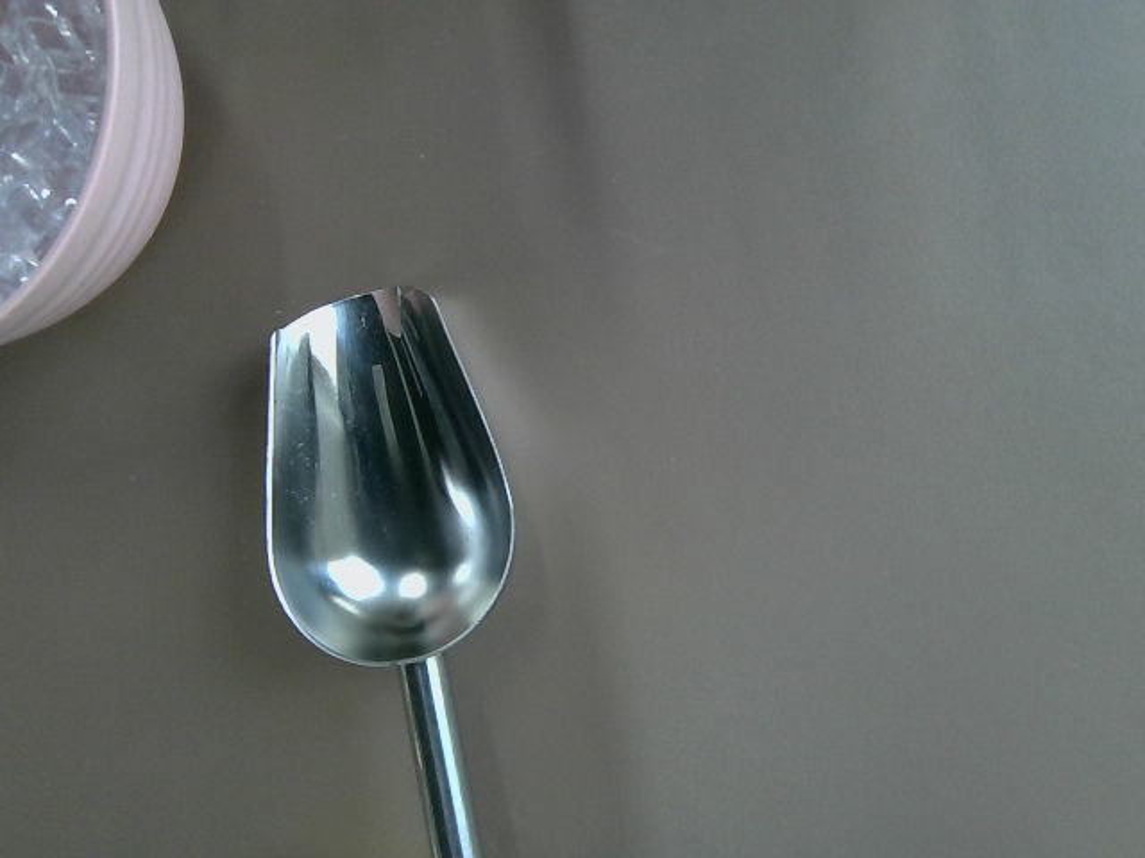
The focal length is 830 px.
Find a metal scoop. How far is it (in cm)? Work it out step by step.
Location: (387, 490)
Opposite edges: (272, 572), (505, 572)
Apparent size = 505 - 272 = 233 px
Physical size ≈ 9.1 cm
Depth = focal length · physical size / apparent size = 830 · 9.1 / 233 = 32.4 cm
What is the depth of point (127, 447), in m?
0.36
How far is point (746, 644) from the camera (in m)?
0.34
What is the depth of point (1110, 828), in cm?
32.1
